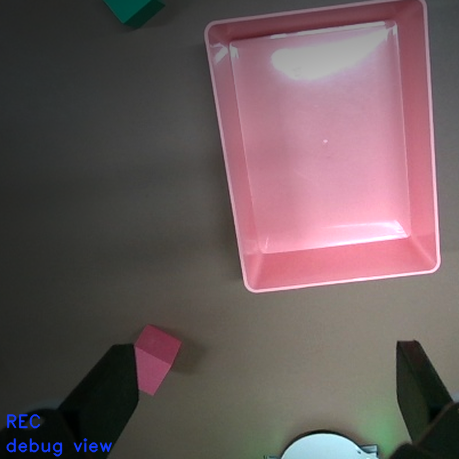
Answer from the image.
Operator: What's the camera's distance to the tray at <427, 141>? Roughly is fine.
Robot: around 51 cm
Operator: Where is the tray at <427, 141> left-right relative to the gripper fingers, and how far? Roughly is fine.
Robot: 17 cm to the right
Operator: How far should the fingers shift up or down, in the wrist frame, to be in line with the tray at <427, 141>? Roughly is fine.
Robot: 7 cm up
